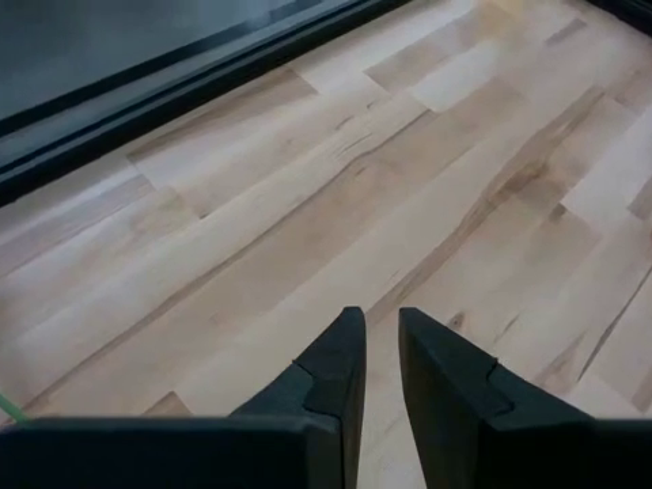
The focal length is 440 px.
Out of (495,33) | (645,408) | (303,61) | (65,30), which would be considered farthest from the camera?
(65,30)

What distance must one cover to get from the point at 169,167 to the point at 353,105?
171 mm

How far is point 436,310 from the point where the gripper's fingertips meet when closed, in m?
0.205

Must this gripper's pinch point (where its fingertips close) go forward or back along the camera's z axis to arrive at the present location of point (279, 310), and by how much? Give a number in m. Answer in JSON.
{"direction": "forward", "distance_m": 0.183}

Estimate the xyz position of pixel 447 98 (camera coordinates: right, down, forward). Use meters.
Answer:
(0.117, -0.140, 0.419)

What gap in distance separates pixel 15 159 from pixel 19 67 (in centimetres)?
160.9

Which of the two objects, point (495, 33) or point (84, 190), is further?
point (495, 33)

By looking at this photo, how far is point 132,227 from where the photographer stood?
315 millimetres

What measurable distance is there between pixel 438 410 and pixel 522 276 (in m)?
0.280

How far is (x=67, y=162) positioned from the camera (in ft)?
1.078

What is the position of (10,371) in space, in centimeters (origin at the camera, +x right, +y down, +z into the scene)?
(-18.2, 7.4, 25.9)

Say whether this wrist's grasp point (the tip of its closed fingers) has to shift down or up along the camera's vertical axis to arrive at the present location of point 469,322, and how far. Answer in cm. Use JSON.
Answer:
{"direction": "down", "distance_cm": 3.4}

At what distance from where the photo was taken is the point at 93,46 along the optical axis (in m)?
1.653

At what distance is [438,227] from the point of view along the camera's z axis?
0.339 m

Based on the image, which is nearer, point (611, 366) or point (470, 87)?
point (611, 366)

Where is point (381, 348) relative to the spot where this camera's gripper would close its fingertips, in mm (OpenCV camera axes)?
(22, 48, 176)

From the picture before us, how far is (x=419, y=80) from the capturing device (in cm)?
42.8

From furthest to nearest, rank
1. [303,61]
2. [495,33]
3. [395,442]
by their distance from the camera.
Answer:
[495,33] > [303,61] > [395,442]

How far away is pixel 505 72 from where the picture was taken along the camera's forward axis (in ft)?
1.475

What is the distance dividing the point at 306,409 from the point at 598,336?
0.316 m

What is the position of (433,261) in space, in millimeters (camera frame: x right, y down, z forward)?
(80, 13, 323)

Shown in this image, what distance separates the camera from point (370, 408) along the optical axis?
10.41 inches

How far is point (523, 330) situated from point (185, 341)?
226mm

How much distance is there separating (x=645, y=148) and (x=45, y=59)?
6.077 ft

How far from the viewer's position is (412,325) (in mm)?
93

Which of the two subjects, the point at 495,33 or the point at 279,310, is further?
the point at 495,33

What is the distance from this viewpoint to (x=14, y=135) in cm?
140.5
